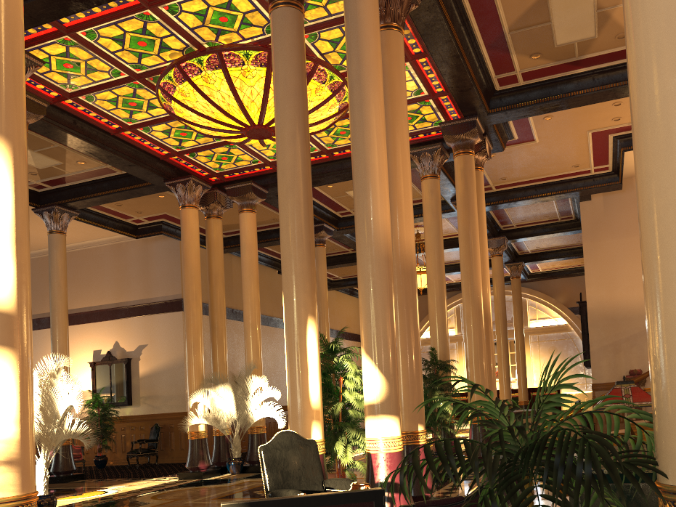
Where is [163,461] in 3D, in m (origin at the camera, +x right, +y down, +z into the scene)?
(-4.58, 5.50, 16.55)

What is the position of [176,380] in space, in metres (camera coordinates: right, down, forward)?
(-4.23, 3.36, 16.86)

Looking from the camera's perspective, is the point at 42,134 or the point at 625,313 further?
the point at 625,313

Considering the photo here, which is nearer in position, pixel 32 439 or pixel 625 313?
pixel 32 439

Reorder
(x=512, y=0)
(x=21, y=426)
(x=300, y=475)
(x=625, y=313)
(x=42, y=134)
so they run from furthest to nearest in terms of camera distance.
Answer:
1. (x=625, y=313)
2. (x=42, y=134)
3. (x=512, y=0)
4. (x=300, y=475)
5. (x=21, y=426)

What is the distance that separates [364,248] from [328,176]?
7.45m

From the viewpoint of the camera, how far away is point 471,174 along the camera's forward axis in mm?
10960

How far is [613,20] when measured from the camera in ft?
29.5

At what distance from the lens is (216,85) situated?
9652mm

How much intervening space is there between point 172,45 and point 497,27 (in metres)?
4.37

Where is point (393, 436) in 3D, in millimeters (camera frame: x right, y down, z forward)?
(532, 1700, 5729)

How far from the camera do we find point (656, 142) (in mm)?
2091

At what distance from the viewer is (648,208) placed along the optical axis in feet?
6.87

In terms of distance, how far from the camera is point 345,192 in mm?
15398

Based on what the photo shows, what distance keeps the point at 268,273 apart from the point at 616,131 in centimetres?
1242

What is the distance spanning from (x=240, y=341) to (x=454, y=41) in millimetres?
12798

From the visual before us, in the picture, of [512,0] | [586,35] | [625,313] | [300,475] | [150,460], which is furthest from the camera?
[150,460]

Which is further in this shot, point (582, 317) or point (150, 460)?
point (150, 460)

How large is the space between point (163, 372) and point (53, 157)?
653 cm

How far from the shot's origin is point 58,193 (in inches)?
569

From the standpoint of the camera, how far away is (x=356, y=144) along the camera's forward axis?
6.42 metres

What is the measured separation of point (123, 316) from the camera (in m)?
17.9

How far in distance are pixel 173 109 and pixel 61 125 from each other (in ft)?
6.23
